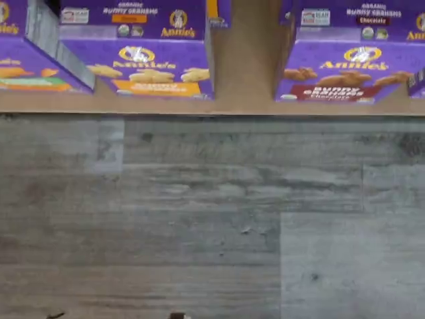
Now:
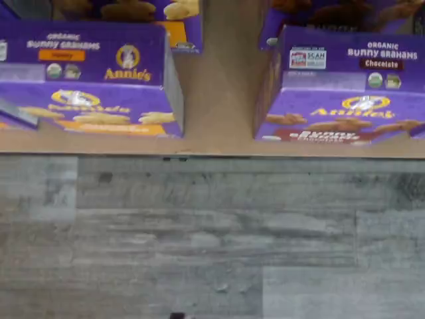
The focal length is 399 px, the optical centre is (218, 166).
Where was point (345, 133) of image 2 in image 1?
[350, 89]
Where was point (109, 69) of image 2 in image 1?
[164, 28]
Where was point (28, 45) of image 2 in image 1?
[104, 11]
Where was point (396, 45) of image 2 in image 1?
[384, 6]
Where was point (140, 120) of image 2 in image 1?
[182, 78]
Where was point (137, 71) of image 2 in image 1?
[185, 29]
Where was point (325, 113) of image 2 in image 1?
[331, 66]
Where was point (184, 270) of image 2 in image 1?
[214, 215]
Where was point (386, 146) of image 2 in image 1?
[388, 105]
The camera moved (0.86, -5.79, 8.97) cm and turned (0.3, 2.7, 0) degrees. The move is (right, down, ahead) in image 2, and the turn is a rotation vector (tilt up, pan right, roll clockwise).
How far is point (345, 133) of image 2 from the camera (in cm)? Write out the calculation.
Same point in image 1: (350, 89)
Lens distortion: small
Without the rotation = (350, 89) rotated by (-0.3, -2.7, 0) degrees = (329, 92)
Parallax in y = 92 - 133 = -41 px
Pixels from centre = 92 - 166 = -74 px
Depth = (focal length * move down - pixels from centre * move ahead) / parallax = (399 * (-5.79) - (-74) * 8.97) / (-41) = (-2310.21 - (-663.78)) / (-41) = -1646.43 / (-41) = 40.2 cm
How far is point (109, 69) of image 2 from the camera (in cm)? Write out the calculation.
Same point in image 1: (164, 28)
Lens distortion: small
Without the rotation = (164, 28) rotated by (-0.3, -2.7, 0) degrees = (145, 29)
Parallax in y = 29 - 69 = -40 px
Pixels from centre = 29 - 166 = -137 px
Depth = (focal length * move down - pixels from centre * move ahead) / parallax = (399 * (-5.79) - (-137) * 8.97) / (-40) = (-2310.21 - (-1228.89)) / (-40) = -1081.32 / (-40) = 27.0 cm
